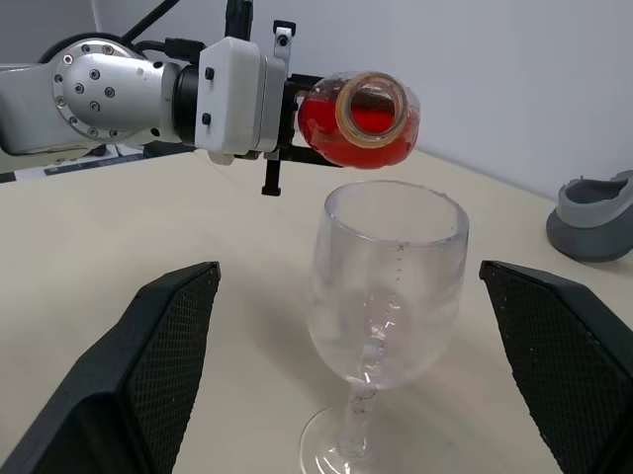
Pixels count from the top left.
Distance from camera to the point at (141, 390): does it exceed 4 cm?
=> yes
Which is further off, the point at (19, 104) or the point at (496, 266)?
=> point at (19, 104)
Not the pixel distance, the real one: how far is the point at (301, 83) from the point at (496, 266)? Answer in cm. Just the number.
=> 15.7
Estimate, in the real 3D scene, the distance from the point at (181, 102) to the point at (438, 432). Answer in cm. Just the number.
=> 26.6
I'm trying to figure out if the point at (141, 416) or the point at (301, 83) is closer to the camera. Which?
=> point at (141, 416)
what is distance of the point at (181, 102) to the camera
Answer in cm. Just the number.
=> 22.6
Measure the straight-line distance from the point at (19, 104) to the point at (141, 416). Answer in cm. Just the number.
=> 23.7
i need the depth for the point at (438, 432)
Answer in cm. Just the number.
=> 26.0
